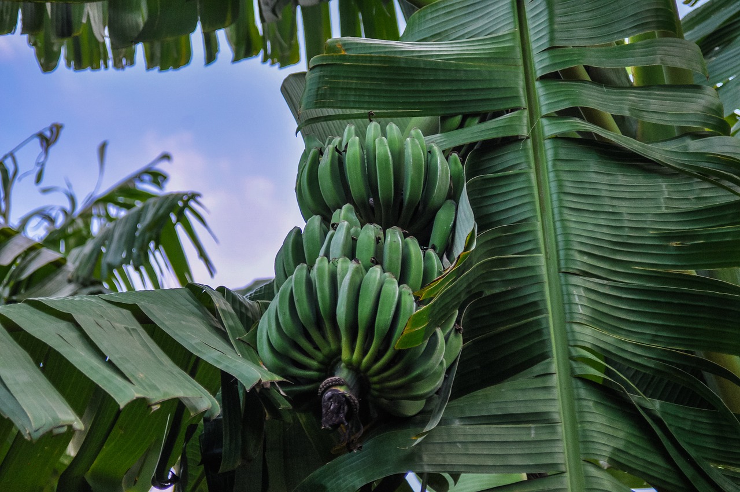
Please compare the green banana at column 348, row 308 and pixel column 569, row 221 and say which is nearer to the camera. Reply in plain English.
That's the green banana at column 348, row 308.
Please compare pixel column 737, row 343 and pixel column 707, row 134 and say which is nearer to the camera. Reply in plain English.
That's pixel column 737, row 343.
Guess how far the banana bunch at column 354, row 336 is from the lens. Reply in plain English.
Approximately 1.53 meters.
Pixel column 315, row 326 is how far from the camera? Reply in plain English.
Its depth is about 1.55 meters.
